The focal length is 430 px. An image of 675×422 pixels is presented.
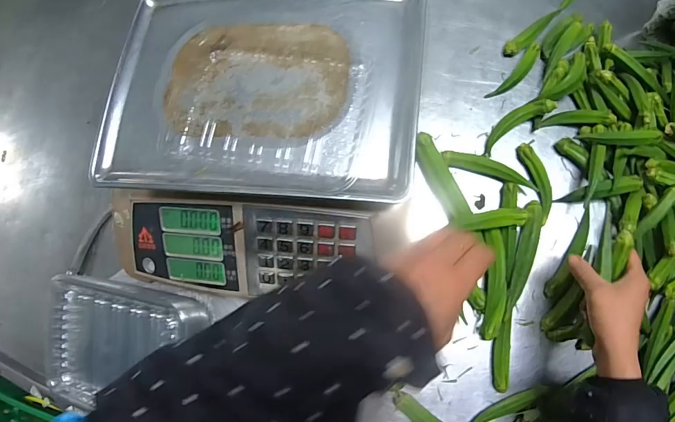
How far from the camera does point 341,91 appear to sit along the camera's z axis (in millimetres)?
400

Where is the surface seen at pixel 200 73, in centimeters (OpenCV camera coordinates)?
(-14.9, -14.5, 42.0)

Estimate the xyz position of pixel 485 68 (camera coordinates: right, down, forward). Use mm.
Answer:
(187, -191, 512)

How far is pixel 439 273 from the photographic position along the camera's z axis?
10.96 inches

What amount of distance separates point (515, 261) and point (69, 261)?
58.8cm

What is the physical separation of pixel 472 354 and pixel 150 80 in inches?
18.79

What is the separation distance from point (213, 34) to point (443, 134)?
0.970 feet

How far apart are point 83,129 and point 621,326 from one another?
72.7cm

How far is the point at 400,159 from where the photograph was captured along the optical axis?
0.373 metres

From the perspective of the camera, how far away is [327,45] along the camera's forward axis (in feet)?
1.329

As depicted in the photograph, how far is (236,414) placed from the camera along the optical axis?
0.712 ft

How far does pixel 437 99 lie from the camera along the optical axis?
50.8cm

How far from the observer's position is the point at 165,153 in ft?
1.326

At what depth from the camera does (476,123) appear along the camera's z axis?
0.500 metres

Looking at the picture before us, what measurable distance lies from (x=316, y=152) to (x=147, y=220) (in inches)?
8.23

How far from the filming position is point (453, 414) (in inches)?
17.41

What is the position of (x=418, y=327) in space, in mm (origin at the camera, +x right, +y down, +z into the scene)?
(49, 72, 251)

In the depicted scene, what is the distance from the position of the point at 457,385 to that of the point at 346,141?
299 millimetres
